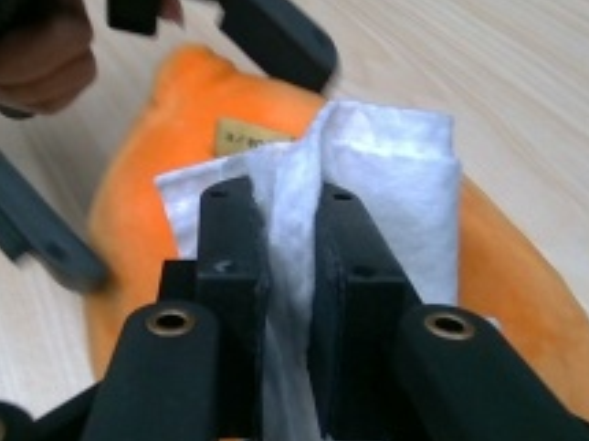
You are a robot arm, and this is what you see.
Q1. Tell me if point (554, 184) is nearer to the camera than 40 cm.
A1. Yes.

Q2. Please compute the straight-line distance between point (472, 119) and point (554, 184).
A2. 4.7 cm.

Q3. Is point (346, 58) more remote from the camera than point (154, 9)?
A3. Yes.

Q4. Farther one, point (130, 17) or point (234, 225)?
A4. Point (130, 17).

